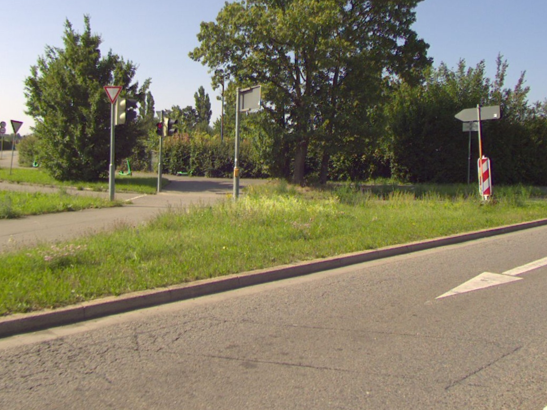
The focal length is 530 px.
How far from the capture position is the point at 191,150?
31.3m

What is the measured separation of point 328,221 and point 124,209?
6390 mm

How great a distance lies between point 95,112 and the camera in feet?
73.9

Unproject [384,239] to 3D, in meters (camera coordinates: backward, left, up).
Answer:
(-9.23, -1.82, -0.55)

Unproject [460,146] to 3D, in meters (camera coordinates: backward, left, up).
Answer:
(-30.05, -10.01, 3.13)

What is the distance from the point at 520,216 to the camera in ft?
45.0

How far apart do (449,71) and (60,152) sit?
21.8 metres

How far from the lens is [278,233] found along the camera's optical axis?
354 inches

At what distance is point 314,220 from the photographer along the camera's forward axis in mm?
9383

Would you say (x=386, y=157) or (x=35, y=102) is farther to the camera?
(x=386, y=157)

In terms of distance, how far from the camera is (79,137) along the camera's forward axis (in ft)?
73.4

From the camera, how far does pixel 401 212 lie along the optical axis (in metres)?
12.9

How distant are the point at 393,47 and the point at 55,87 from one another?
16532 millimetres

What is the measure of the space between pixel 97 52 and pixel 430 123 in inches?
694

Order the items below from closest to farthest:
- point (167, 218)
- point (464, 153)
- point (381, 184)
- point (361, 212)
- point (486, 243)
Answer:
point (167, 218)
point (486, 243)
point (361, 212)
point (381, 184)
point (464, 153)

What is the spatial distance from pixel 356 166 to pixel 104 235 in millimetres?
23387

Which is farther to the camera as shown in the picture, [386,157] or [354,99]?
[386,157]

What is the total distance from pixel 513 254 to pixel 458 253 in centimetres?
81

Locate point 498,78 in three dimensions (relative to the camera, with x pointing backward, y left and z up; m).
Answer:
(-30.68, -12.38, 6.84)

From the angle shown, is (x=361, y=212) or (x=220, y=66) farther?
(x=220, y=66)

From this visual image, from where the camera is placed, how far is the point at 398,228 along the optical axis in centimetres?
1037

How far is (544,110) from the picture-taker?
104ft

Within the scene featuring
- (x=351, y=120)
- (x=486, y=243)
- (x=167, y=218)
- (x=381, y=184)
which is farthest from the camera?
(x=381, y=184)
